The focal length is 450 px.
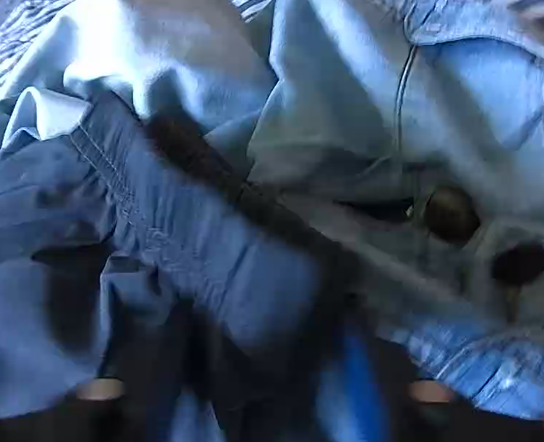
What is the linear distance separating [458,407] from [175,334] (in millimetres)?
64

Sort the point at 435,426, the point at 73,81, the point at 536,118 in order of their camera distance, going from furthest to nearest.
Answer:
the point at 73,81
the point at 536,118
the point at 435,426

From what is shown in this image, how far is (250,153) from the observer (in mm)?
186

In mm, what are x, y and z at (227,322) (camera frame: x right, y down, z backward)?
(-11, 26, -114)

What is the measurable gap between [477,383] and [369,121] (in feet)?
0.383

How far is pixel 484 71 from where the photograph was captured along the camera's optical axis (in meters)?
0.173

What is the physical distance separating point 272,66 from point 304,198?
0.069m

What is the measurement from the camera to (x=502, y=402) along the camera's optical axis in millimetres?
105

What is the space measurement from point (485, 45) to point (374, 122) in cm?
6.6

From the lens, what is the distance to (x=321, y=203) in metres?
0.179

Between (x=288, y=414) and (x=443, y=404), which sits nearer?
(x=443, y=404)

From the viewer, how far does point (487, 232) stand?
155 mm

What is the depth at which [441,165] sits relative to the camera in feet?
0.564

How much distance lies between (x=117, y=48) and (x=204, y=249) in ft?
0.410

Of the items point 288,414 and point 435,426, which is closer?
point 435,426

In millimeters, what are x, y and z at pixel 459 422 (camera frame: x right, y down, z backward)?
(32, 35, -67)

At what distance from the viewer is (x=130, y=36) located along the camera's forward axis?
191 mm

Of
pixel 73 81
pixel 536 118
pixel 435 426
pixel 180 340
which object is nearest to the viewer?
pixel 435 426

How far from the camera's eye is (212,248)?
12.3 cm

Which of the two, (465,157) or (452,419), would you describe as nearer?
(452,419)

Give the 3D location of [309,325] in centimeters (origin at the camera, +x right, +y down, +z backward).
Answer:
(1.0, 2.7, -11.3)

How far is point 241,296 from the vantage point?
4.48 inches

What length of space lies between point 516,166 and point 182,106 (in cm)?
14.4
